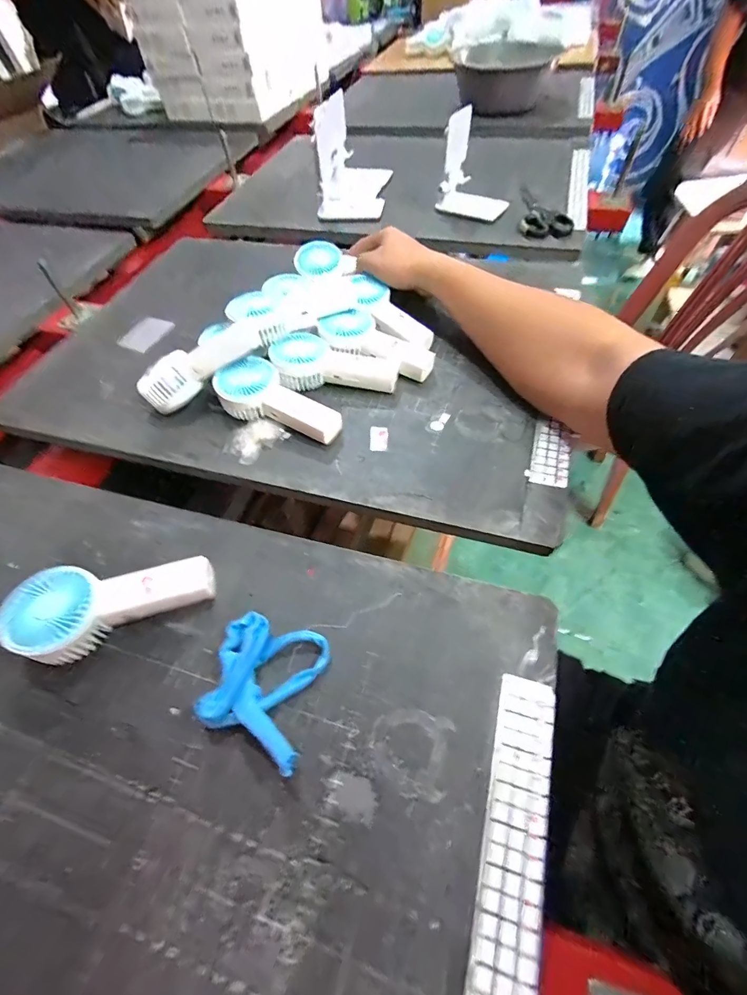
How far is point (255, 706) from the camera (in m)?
0.264
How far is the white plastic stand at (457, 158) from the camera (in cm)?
62.9
